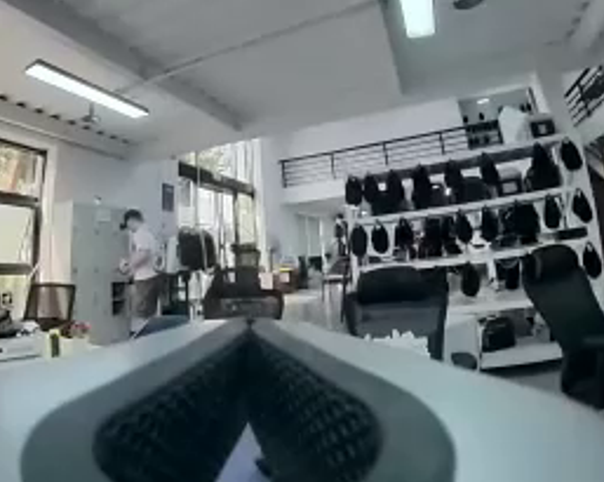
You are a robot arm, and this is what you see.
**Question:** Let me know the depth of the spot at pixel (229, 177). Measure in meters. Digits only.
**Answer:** 5.47

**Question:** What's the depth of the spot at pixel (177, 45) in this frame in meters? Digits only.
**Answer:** 2.46

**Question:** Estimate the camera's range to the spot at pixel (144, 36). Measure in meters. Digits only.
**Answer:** 2.28

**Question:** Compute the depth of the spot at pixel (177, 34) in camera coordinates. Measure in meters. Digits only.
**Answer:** 2.31

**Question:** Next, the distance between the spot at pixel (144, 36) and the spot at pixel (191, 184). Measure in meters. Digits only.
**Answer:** 3.12

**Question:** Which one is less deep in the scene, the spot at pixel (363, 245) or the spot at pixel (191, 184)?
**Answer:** spot at pixel (363, 245)

